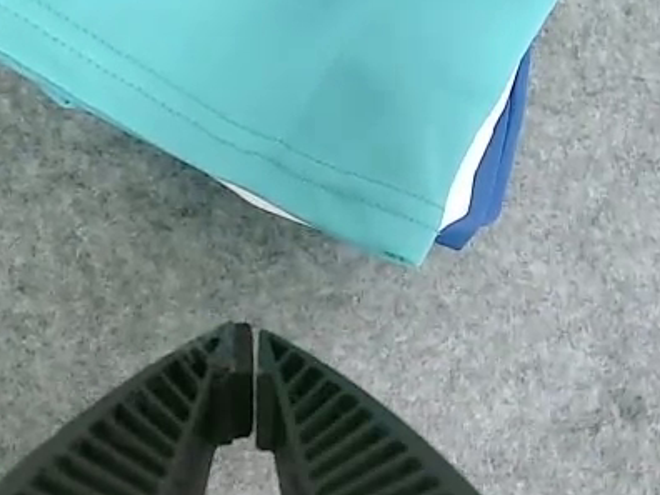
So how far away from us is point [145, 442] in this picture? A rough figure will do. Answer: 10 cm from the camera.
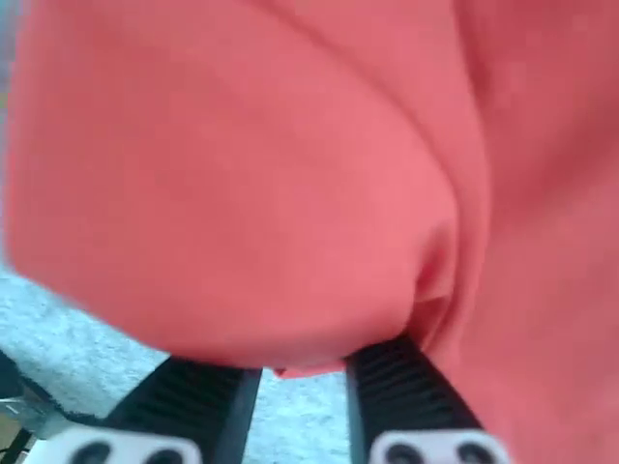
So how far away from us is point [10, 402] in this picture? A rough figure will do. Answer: 20 cm from the camera.
